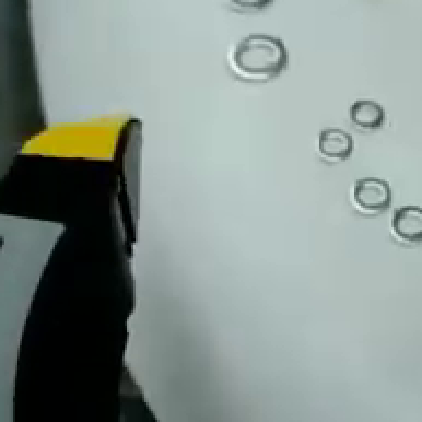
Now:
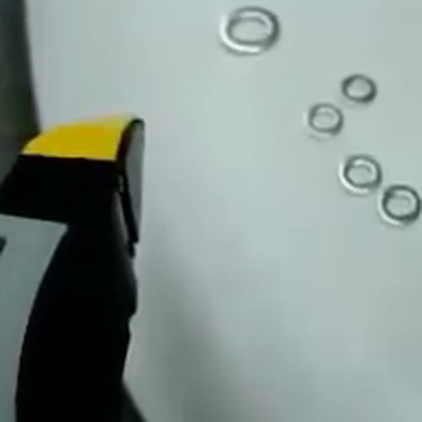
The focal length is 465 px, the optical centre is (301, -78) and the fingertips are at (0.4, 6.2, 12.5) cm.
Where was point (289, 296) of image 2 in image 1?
[300, 313]
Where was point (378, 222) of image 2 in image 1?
[388, 241]
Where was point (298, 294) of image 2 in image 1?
[309, 311]
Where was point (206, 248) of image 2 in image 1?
[208, 264]
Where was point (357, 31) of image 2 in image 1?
[362, 57]
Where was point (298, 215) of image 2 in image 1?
[308, 236]
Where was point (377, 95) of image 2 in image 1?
[384, 120]
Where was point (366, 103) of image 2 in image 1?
[374, 128]
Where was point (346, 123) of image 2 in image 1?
[355, 148]
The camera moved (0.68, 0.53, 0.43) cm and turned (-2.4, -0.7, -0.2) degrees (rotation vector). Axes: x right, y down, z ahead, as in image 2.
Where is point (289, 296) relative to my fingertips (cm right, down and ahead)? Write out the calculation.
In image 1: (300, 313)
Lens distortion: too large to triangulate
Depth: about 13.2 cm
Right of the camera: about -0.4 cm
Down from the camera: about 14.0 cm
Offset = (right, down, depth) - fingertips = (-0.4, 14.0, 13.2) - (0.4, 6.2, 12.5) = (-0.8, 7.8, 0.7) cm
Between the fingers? no
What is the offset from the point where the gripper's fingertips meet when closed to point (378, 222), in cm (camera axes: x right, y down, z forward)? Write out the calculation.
In image 1: (388, 241)
Lens distortion: too large to triangulate
Depth: about 15.8 cm
Right of the camera: about 3.1 cm
Down from the camera: about 12.2 cm
Offset = (right, down, depth) - fingertips = (3.1, 12.2, 15.8) - (0.4, 6.2, 12.5) = (2.7, 6.0, 3.3) cm
Between the fingers? no
